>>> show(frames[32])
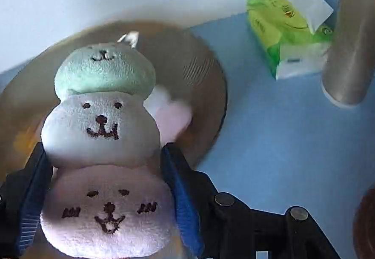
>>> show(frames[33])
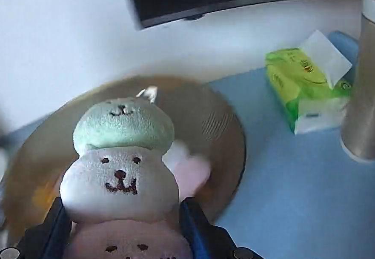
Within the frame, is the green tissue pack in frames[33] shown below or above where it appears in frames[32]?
Below.

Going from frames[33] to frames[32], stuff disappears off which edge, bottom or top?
Top.

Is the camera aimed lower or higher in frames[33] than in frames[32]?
Higher.

